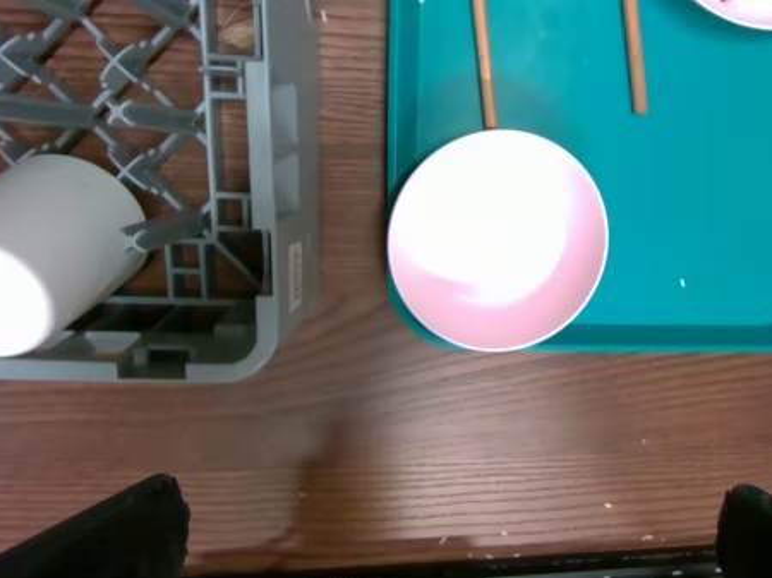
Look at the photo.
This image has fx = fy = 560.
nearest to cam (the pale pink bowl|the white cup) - the white cup
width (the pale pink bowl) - 119 mm
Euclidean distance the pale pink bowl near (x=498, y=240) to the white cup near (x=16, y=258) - 231 mm
